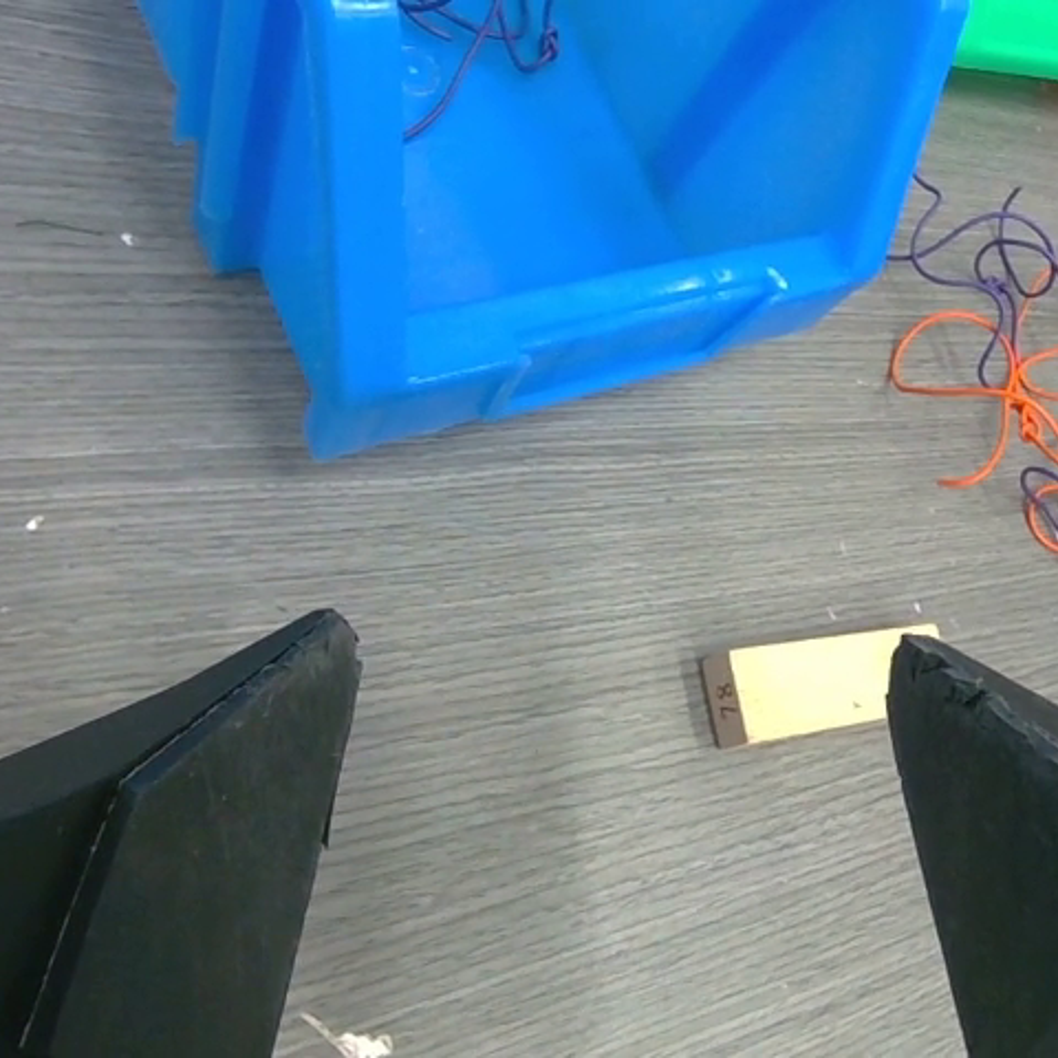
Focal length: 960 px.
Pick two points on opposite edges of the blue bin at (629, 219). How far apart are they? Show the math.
True size ≈ 16.7 cm
Edges: (199, 229), (891, 229)
Size in pixels = 891 − 199 = 692 px
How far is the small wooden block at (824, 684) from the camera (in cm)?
25.1
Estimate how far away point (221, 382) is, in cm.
22.3
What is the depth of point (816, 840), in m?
0.257
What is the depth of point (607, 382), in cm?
24.0
